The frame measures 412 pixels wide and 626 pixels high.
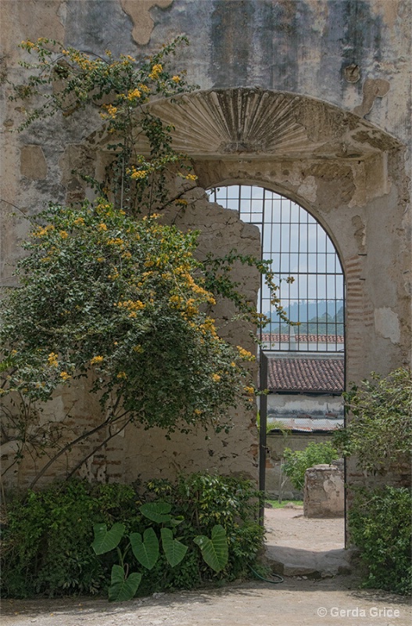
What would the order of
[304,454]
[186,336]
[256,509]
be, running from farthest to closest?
[304,454]
[256,509]
[186,336]

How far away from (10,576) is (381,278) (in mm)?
4265

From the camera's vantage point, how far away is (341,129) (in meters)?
7.89

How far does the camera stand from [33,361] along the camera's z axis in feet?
19.5

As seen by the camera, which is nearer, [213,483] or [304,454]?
[213,483]

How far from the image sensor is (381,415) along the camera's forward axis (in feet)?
22.3

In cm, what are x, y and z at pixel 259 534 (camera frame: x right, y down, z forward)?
(46, 190, 702)

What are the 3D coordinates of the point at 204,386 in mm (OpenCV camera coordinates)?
(-12, 543, 6059)

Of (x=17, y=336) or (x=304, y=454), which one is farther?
(x=304, y=454)

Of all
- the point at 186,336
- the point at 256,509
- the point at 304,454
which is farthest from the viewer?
the point at 304,454

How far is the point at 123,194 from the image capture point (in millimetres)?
7949

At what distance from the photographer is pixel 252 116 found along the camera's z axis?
7930mm

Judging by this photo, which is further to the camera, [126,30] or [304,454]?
[304,454]

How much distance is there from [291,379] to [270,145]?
1666 cm

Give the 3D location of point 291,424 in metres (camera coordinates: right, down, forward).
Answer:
(2.41, 3.12, 22.84)

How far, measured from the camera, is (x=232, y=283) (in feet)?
25.5

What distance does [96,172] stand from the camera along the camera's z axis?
787 centimetres

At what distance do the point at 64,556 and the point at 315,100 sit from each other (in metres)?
4.68

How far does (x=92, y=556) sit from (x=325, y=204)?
13.4 feet

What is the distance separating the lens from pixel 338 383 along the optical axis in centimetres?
2386

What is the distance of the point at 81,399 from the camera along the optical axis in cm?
742

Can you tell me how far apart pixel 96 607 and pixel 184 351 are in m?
1.99

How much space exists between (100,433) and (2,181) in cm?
252
